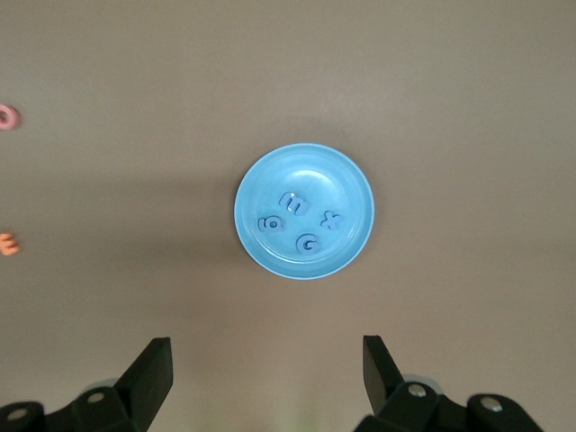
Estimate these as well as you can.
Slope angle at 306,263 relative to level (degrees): 28°
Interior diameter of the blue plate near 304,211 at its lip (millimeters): 187 mm
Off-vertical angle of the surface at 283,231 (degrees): 89°
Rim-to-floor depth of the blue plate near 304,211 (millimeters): 20 mm
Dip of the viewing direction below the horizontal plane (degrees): 77°
